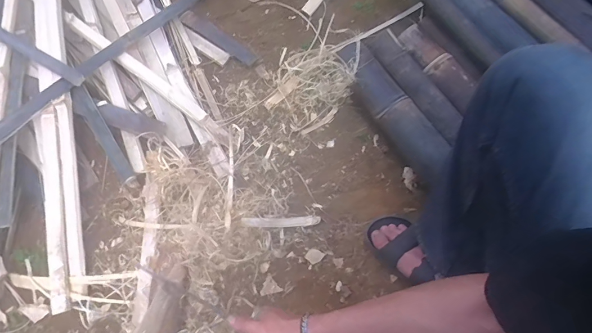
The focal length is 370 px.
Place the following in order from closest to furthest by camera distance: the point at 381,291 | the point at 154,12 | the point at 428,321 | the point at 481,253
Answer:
the point at 428,321, the point at 481,253, the point at 381,291, the point at 154,12

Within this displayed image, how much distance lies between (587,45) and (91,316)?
110.1cm

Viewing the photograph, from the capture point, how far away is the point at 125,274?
2.498ft

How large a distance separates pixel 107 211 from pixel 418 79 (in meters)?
0.74

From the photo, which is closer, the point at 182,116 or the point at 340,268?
the point at 340,268

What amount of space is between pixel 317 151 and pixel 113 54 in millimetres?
526

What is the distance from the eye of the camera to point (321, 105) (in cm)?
86.2

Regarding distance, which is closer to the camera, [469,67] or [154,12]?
[469,67]

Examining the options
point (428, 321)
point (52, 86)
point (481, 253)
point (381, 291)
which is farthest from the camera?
point (52, 86)

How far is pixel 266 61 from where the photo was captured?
0.95m

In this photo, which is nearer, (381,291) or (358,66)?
(381,291)

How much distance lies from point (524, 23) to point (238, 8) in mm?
684

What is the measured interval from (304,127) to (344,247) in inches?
11.40

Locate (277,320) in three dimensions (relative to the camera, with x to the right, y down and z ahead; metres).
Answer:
(-0.026, 0.216, 0.522)

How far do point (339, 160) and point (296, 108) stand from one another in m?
0.16

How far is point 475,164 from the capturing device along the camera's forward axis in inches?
19.36

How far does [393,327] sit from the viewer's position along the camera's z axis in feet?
1.51

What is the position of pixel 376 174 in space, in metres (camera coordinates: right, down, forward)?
(0.178, 0.018, 0.828)

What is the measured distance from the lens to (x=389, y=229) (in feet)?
2.46

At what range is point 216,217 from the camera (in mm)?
783

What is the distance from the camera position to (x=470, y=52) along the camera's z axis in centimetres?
78.6

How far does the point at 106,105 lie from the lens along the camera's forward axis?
82.9cm

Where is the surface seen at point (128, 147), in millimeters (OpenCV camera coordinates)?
(-361, -42, 806)
